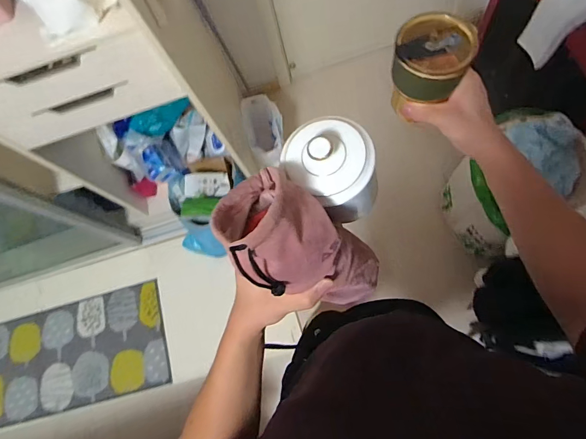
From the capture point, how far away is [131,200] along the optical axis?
1758mm

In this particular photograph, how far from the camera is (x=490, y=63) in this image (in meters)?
1.571

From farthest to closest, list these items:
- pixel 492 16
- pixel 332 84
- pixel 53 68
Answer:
pixel 332 84 → pixel 492 16 → pixel 53 68

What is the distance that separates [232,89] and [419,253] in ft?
3.727

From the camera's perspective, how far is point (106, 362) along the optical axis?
1849mm

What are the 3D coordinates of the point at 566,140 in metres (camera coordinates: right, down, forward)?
(0.829, -0.242, 1.137)

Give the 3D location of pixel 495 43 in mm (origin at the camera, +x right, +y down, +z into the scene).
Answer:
(807, -701, 1493)

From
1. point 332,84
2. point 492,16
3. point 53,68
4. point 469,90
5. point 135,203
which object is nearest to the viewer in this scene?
point 469,90

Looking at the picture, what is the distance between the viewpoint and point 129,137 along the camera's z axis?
1426 millimetres

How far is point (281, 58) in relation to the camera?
1.803 metres

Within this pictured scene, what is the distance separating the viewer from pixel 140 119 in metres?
1.386

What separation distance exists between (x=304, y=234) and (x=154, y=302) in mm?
1700

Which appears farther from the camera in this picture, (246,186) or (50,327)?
(50,327)

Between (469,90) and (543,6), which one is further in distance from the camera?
(543,6)

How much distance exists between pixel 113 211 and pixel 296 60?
1186mm

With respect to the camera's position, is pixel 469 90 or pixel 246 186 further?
pixel 469 90

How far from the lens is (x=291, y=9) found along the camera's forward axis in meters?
1.740

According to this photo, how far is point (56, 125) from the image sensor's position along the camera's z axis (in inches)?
39.56

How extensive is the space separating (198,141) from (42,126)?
2.131 feet

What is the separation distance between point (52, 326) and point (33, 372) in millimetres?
255

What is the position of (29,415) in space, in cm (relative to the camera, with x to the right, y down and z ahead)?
(-131.2, 98.0, 186.7)

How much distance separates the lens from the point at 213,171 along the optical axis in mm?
1527

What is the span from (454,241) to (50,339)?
80.27 inches
